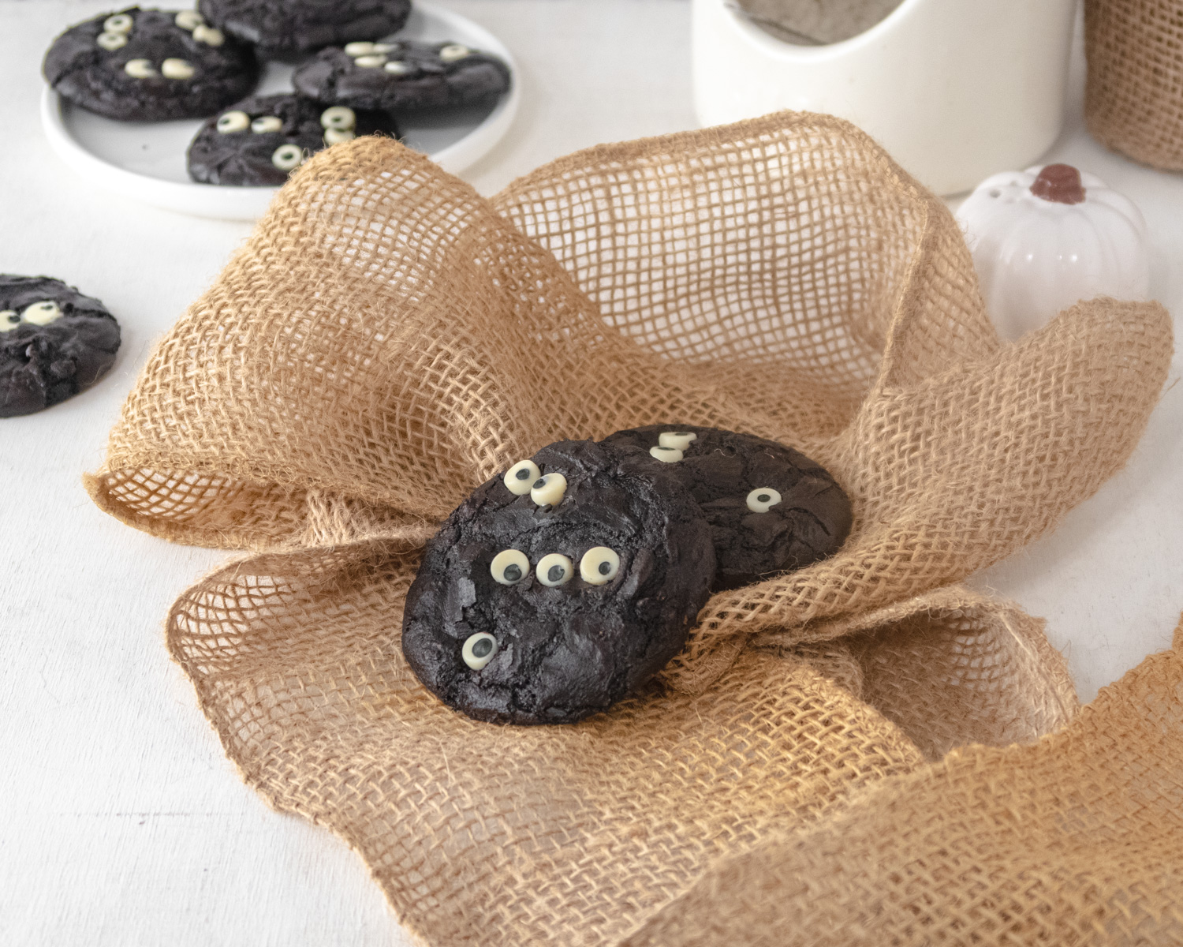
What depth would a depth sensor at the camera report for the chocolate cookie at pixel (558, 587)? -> around 0.447m
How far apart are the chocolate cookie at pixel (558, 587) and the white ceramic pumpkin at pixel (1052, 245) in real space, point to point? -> around 0.213m
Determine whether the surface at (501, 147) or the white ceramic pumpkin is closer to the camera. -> the white ceramic pumpkin
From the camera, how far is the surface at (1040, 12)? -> around 0.610m
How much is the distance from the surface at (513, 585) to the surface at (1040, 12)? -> around 0.294m
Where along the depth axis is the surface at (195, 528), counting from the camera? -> around 0.514m
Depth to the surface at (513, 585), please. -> around 0.452m
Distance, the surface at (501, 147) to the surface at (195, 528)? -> around 0.254m
